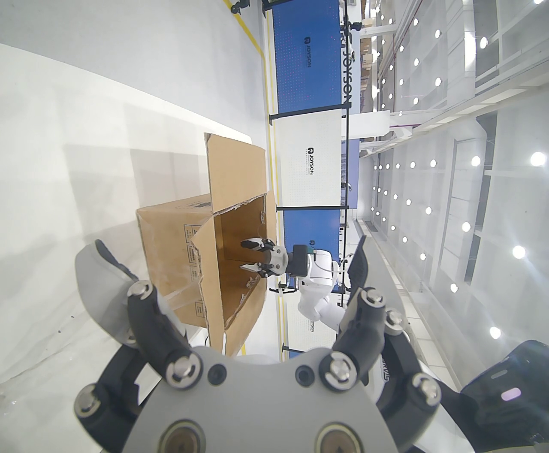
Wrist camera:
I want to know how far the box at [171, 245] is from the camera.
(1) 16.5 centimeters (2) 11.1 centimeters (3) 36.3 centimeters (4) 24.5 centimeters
3
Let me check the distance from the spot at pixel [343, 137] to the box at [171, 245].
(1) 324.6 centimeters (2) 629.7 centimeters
1
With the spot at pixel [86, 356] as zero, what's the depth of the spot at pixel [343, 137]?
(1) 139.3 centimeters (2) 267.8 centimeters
2
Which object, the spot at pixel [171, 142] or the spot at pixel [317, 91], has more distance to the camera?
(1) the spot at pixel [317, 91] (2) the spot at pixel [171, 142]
1
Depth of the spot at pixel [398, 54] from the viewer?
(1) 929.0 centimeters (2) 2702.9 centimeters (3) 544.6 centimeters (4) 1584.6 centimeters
3
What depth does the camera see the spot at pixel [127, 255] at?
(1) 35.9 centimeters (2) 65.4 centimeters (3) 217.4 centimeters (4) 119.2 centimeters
1
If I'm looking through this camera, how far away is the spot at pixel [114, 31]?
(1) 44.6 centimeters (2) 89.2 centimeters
2
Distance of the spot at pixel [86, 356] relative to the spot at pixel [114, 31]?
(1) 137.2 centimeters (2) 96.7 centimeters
1
